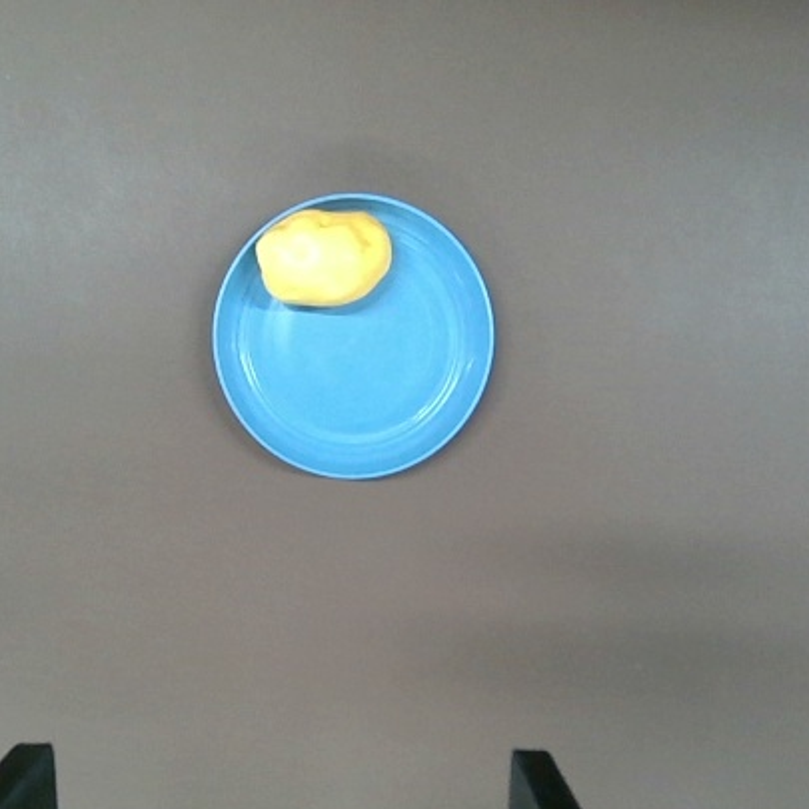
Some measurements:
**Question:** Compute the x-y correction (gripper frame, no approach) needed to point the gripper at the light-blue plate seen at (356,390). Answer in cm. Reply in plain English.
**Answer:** It's 2.6 centimetres right and 8.0 centimetres up.

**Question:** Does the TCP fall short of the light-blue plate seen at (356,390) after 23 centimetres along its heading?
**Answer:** Yes.

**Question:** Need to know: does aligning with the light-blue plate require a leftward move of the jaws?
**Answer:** No.

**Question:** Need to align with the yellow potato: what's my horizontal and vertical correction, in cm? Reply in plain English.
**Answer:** Shift 0.4 centimetres right and 16.5 centimetres up.

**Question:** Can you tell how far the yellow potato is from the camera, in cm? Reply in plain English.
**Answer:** It's roughly 50.5 centimetres from the lens.

